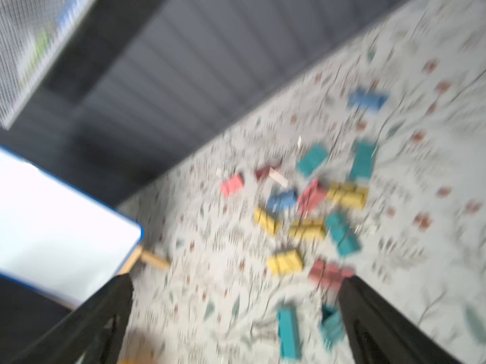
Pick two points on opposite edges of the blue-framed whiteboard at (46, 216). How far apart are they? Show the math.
True size ≈ 20.5 cm
Edges: (12, 279), (66, 183)
Apparent size = √((66 - 12)² + (279 - 183)²) = 110 px
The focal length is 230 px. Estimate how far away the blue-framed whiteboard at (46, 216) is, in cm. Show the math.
Distance = focal length · true size / apparent size = 230 · 20.5 / 110 = 42.9 cm
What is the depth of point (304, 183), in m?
0.386
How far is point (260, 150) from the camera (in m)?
0.485
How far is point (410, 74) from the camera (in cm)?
35.0
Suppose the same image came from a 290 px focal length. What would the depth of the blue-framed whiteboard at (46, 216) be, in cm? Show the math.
Distance = focal length · true size / apparent size = 290 · 20.5 / 110 = 54.0 cm
